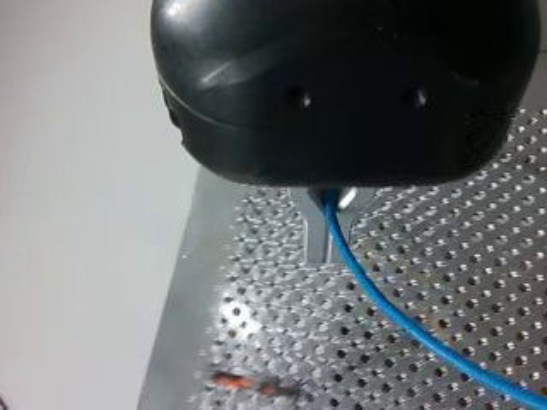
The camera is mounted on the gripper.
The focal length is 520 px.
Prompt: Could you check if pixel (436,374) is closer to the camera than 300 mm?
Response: no

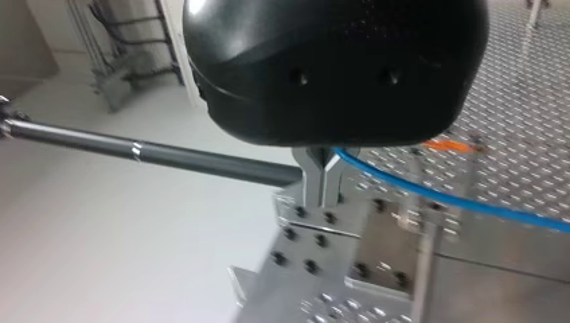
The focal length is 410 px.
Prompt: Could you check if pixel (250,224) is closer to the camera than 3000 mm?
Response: yes

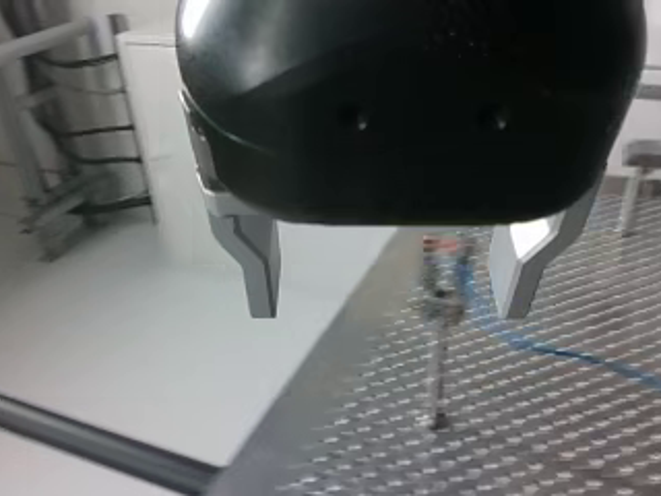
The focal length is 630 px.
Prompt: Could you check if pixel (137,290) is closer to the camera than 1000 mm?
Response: no

